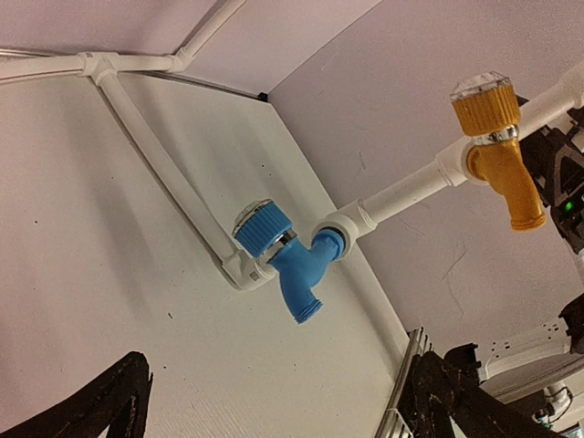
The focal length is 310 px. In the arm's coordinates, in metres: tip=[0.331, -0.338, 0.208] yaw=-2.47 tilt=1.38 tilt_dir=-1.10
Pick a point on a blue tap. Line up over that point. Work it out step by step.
Blue tap: pixel (265, 232)
Where the gripper would land: (105, 410)
Error right in the image ≈ 0.022 m
Error up in the image ≈ 0.111 m
Image right, in the arm's axes = (cos(yaw), sin(yaw)) = (cos(-2.47), sin(-2.47)) = (-0.783, -0.622)
Image up, in the arm's axes = (-sin(yaw), cos(yaw)) = (0.622, -0.783)
Move = error right · image right + error up · image up = 0.022 · (-0.783, -0.622) + 0.111 · (0.622, -0.783) = (0.052, -0.101) m
Goal = tip + move = (0.331, -0.338) + (0.052, -0.101) = (0.383, -0.439) m
Distance to move = √(0.052² + (-0.101)²) = 0.114 m
Lined up before moving (within 0.02 m)? 0.114 ≥ 0.02, so no
